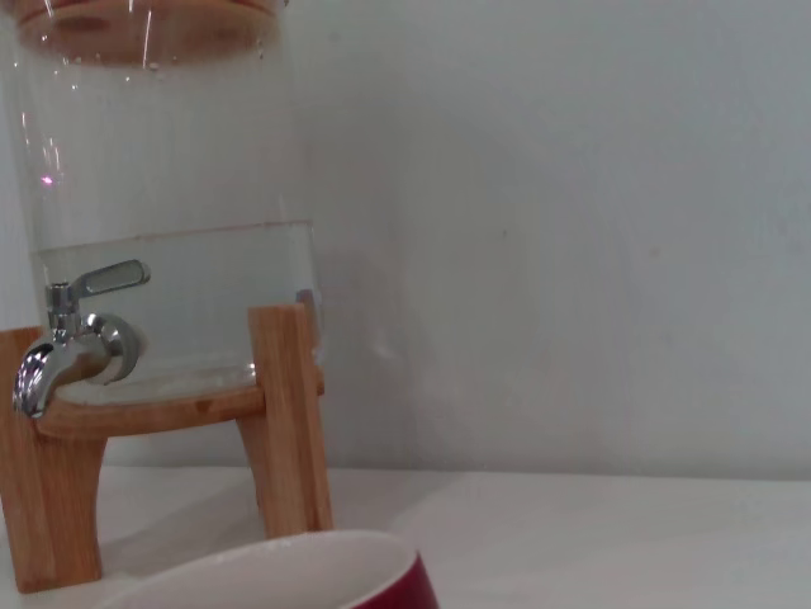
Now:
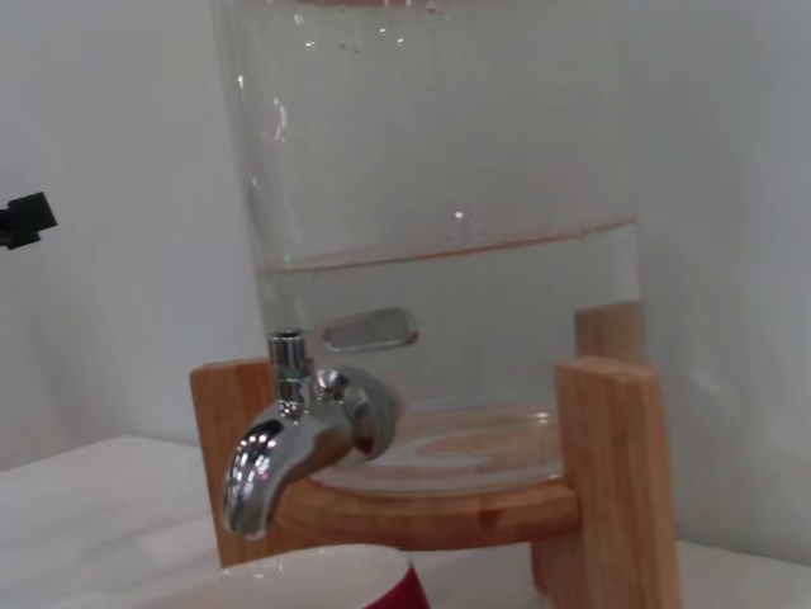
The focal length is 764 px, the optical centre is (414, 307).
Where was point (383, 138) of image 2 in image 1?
[129, 160]
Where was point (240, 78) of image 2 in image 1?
[23, 116]
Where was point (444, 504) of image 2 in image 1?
[173, 401]
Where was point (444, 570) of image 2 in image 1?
[188, 510]
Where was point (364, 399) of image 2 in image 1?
[116, 334]
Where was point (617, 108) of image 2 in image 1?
[315, 157]
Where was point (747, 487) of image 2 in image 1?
[411, 425]
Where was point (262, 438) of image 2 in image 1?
[38, 356]
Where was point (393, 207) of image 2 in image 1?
[137, 205]
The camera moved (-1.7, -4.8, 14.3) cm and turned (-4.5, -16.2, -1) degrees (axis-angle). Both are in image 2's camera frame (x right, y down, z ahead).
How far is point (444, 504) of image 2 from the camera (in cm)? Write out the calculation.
Same point in image 1: (173, 401)
Lens distortion: small
Corrected for the turn = (173, 401) rotated by (4.5, 16.2, 1) degrees = (396, 335)
Disparity in y = 335 − 504 = -169 px
Pixels from centre = 335 − 307 = 28 px
Depth = (focal length × move down − pixels from centre × move ahead) ÷ disparity = (764 × (-4.8) − 28 × 14.3) ÷ (-169) = (-3667.2 − 400.4) ÷ (-169) = -4067.6 ÷ (-169) = 24.1 cm
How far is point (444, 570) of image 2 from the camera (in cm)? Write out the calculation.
Same point in image 1: (188, 510)
Lens distortion: small
Corrected for the turn = (188, 510) rotated by (4.5, 16.2, 1) degrees = (409, 438)
Disparity in y = 438 − 570 = -132 px
Pixels from centre = 438 − 307 = 131 px
Depth = (focal length × move down − pixels from centre × move ahead) ÷ disparity = (764 × (-4.8) − 131 × 14.3) ÷ (-132) = (-3667.2 − 1873.3) ÷ (-132) = -5540.5 ÷ (-132) = 42.0 cm
